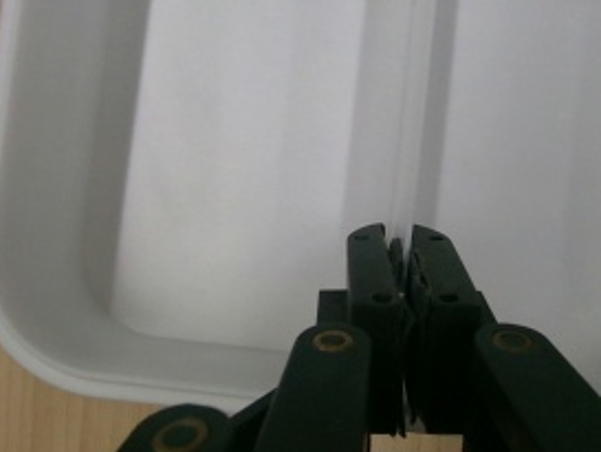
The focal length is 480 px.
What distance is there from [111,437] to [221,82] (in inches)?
8.97

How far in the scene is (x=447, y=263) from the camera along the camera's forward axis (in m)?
0.090

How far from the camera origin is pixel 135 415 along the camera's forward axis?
0.298m

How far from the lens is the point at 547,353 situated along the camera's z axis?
0.216 feet

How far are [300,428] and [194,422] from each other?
0.014m

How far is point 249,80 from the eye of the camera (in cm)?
20.2

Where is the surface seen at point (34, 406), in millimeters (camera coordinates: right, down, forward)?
(-166, 113, 312)

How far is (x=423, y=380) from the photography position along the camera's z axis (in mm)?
80

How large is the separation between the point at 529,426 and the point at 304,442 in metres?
0.026

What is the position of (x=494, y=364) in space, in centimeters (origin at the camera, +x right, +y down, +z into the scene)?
(2.7, 2.0, 6.5)

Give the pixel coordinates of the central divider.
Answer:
[403,106]

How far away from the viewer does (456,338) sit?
77 mm

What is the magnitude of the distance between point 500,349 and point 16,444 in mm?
343

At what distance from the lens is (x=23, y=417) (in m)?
0.313

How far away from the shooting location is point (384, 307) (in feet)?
0.255
